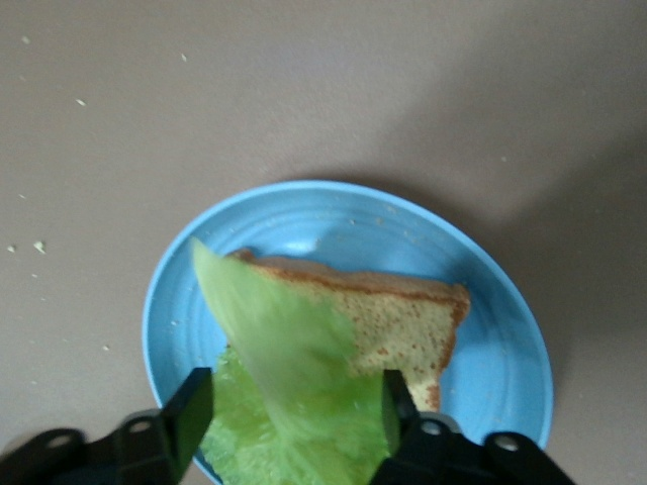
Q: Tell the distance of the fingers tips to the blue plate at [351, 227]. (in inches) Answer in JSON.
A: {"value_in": 2.8}
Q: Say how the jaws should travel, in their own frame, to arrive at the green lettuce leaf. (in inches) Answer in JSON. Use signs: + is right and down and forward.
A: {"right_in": 0.0, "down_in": 0.5, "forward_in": -0.2}
